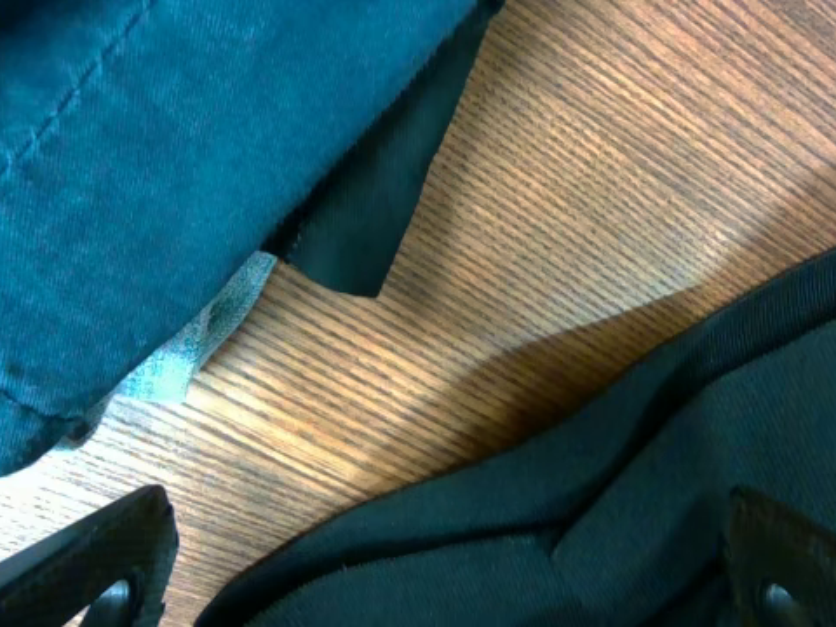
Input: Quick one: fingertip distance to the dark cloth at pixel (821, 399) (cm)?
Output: 10 centimetres
